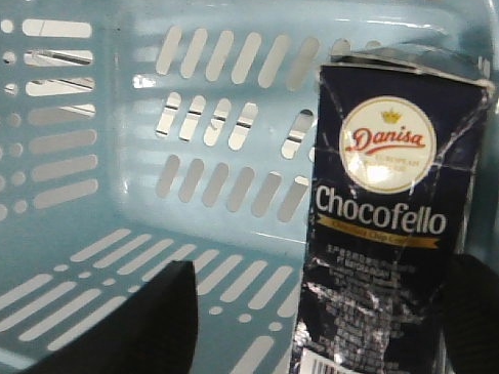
What's the offset between my fingertips and the basket at [247, 1], per axis of my own frame? Report lengths in centimetres. Roughly is fine.
4 to the left, 6 up, 20 forward

Which vertical adjustment, up or down in the camera picture, aims the jaws straight at the cookies at [379, 248]?
up

For alignment with the cookies at [379, 248], would you move the gripper left or right?
right

